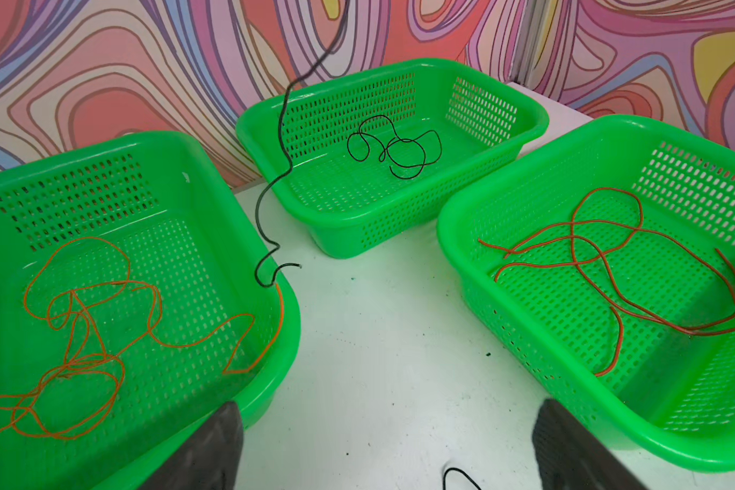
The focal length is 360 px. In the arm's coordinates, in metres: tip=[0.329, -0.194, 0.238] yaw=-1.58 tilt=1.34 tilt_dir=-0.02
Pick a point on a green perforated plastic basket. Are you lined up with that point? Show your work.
Green perforated plastic basket: at (348, 197)
Spot straight below the gripper: below the picture
Gap right in the picture ≈ -0.046 m
Gap up in the picture ≈ 0.364 m
Picture right, in the arm's axes = (cos(yaw), sin(yaw)) = (cos(-1.58), sin(-1.58)) = (-0.009, -1.000)
Picture up, in the arm's axes = (-sin(yaw), cos(yaw)) = (1.000, -0.009)
Move = gap right × picture right + gap up × picture up = -0.046 × (-0.009, -1.000) + 0.364 × (1.000, -0.009) = (0.364, 0.043) m
Target = tip + move = (0.329, -0.194) + (0.364, 0.043) = (0.693, -0.151) m
Length of the move = √(0.364² + 0.043²) = 0.367 m
Lined up (within 0.02 m)? 0.367 ≥ 0.02, so no
